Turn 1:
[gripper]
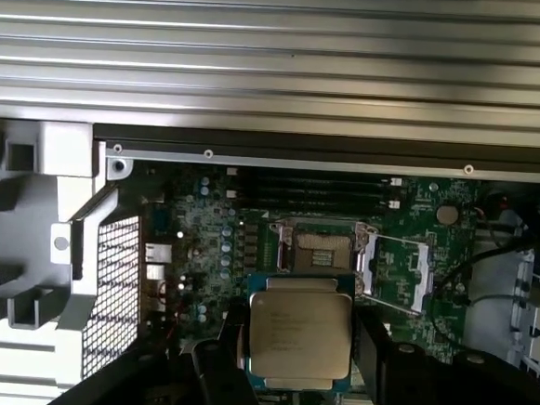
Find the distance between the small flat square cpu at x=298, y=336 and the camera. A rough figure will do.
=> Around 137 mm.
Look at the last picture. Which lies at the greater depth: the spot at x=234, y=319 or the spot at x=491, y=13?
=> The spot at x=491, y=13 is further away.
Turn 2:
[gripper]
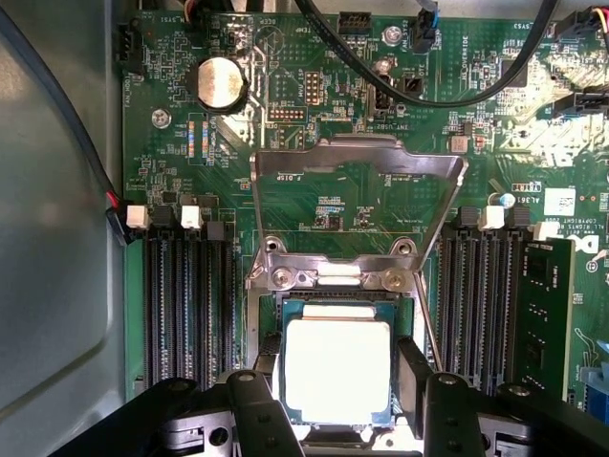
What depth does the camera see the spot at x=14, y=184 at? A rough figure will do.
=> Maybe 101 mm.
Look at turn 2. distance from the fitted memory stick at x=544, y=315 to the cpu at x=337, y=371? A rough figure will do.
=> Best guess: 82 mm.
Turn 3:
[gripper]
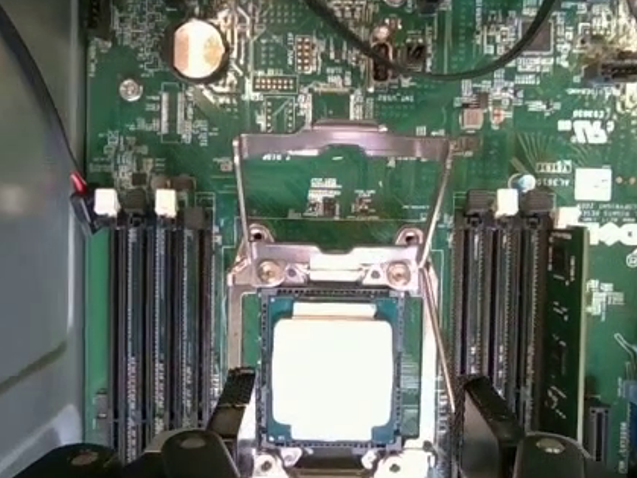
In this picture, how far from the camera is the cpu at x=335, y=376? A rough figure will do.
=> Close to 214 mm.
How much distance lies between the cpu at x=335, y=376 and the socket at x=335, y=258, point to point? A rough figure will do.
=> That's roughly 42 mm.
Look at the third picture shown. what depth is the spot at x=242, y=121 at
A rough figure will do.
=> 215 mm or so.
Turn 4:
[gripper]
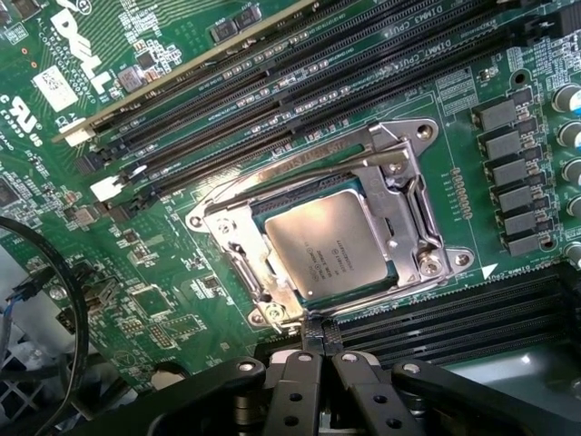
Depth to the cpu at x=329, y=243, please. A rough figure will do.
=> 138 mm or so.
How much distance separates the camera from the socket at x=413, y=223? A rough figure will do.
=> It's roughly 133 mm from the lens.
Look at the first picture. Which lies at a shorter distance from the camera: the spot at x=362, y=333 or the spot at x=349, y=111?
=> The spot at x=362, y=333 is closer.
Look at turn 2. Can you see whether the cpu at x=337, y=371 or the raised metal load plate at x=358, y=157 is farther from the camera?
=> Looks like the cpu.
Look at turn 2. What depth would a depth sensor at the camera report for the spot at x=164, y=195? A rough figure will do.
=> Around 157 mm.
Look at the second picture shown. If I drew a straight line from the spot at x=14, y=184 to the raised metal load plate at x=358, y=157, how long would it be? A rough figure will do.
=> The distance is about 93 mm.
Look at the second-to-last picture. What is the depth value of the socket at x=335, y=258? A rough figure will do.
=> Roughly 212 mm.
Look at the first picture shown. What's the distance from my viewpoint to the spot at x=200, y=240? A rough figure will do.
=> Roughly 355 mm from the viewpoint.
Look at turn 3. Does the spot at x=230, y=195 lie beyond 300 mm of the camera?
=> No
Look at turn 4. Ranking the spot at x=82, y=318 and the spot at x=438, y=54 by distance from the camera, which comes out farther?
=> The spot at x=82, y=318 is further away.
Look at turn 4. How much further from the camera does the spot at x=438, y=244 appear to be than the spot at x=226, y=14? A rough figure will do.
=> About 25 mm.
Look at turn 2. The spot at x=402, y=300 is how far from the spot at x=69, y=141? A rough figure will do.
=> roughly 138 mm
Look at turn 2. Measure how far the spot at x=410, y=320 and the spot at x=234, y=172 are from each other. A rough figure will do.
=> Around 97 mm, point to point.
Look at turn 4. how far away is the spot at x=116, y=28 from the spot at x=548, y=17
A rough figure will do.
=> The distance is about 128 mm.
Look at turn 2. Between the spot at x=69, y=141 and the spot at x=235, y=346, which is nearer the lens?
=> The spot at x=69, y=141 is closest.
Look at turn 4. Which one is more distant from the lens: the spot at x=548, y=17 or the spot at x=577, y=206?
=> The spot at x=577, y=206, by depth.
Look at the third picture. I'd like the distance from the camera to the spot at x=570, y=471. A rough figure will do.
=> 95 mm.
